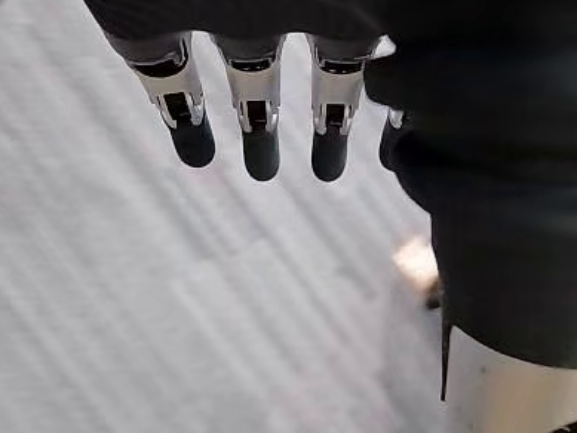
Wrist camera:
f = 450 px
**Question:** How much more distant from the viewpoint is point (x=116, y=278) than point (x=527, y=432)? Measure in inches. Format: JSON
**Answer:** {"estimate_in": 23.3}

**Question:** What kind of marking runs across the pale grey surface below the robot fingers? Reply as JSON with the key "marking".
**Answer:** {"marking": "diagonal streaks"}

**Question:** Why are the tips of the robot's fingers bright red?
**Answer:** The fingertips aren't bright red; they are dark, close to black.

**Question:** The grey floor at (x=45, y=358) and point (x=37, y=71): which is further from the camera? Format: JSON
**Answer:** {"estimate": "point (x=37, y=71)"}

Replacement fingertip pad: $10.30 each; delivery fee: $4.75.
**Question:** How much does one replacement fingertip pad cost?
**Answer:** One replacement fingertip pad costs $10.30.

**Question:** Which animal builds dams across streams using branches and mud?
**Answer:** The beaver

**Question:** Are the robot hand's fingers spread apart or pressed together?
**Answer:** The fingers are spread apart, with gaps between them.

